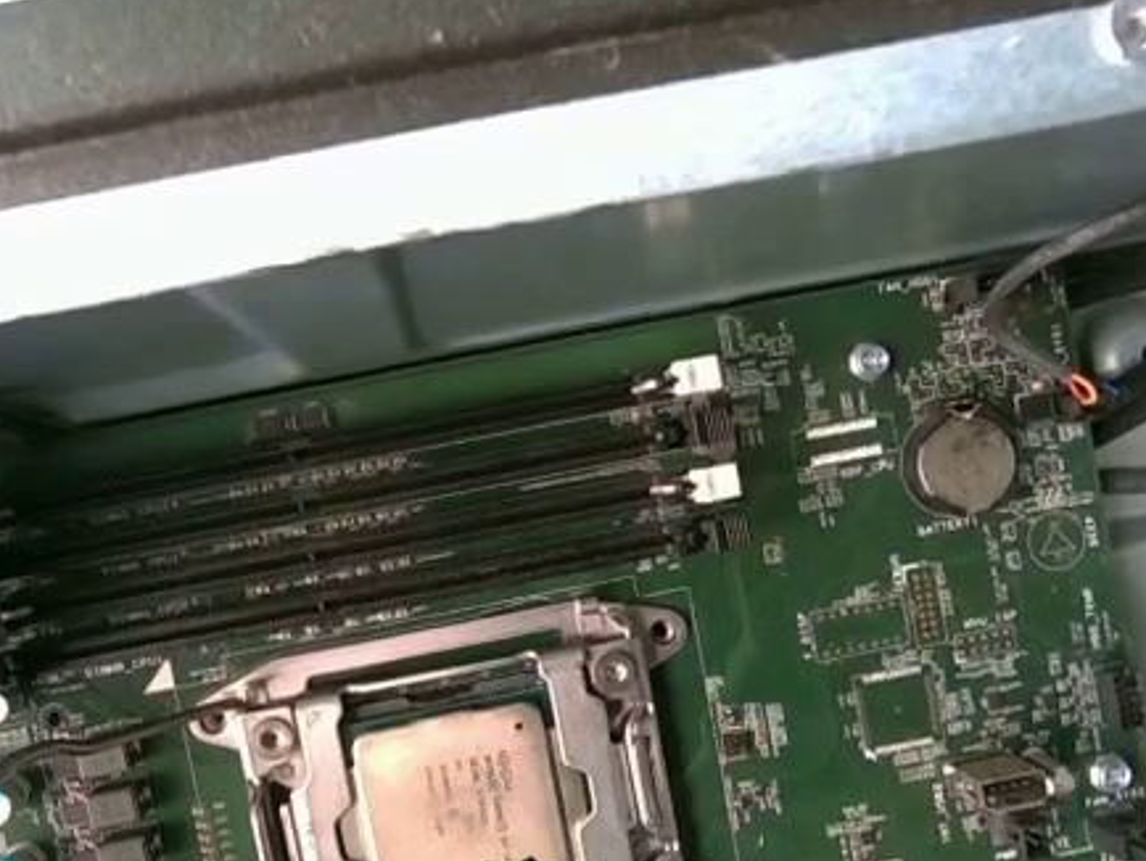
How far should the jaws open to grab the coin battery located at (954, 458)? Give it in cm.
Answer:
around 2 cm
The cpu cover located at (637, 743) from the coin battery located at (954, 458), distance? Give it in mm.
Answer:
around 86 mm
